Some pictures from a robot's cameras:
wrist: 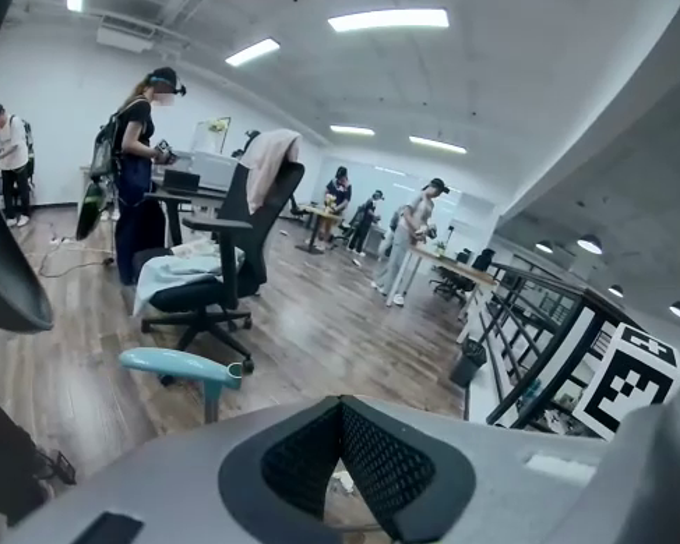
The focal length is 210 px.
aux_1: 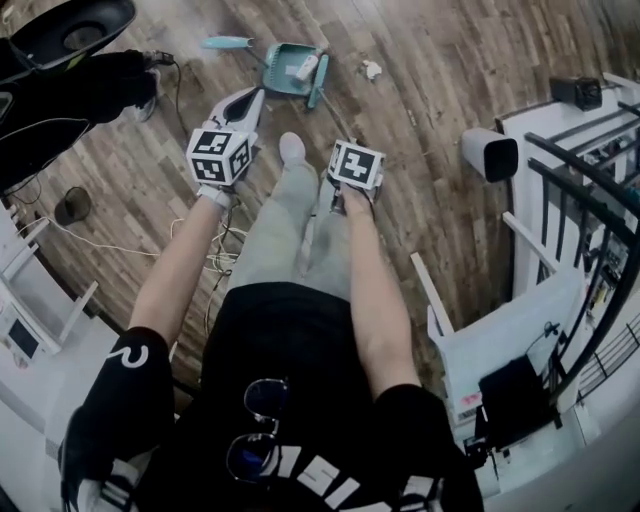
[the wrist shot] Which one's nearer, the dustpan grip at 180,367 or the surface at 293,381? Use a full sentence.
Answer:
Of the dustpan grip at 180,367 and the surface at 293,381, the shallower in depth is the dustpan grip at 180,367.
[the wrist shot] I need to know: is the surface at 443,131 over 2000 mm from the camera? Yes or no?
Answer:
yes
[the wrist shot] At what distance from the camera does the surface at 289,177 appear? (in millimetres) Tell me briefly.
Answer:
The depth of the surface at 289,177 is 910 mm.
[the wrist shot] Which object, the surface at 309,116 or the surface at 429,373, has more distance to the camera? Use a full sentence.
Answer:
Between the surface at 309,116 and the surface at 429,373, the more distant from the lens is the surface at 309,116.
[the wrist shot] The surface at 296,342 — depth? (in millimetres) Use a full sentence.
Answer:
The distance from the camera to the surface at 296,342 is 1310 mm.
